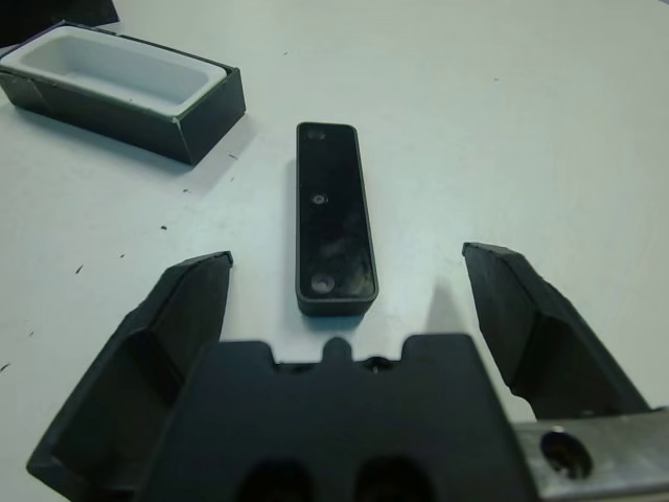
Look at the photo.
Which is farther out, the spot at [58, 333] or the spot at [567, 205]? It would be the spot at [567, 205].
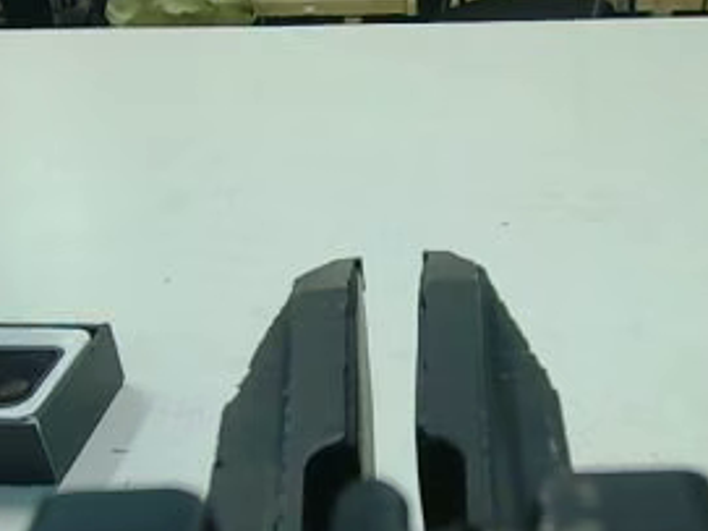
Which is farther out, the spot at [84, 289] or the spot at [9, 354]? It would be the spot at [84, 289].
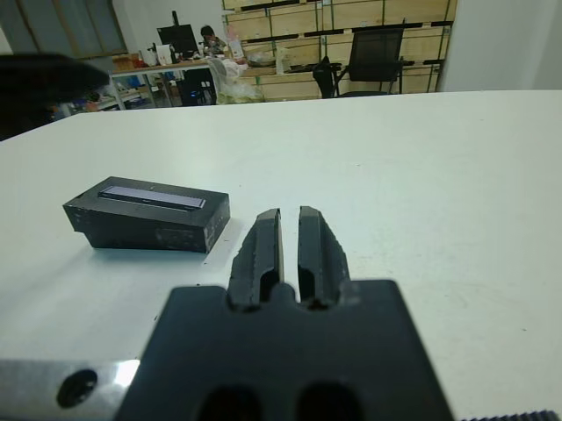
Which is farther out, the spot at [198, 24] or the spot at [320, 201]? It would be the spot at [198, 24].
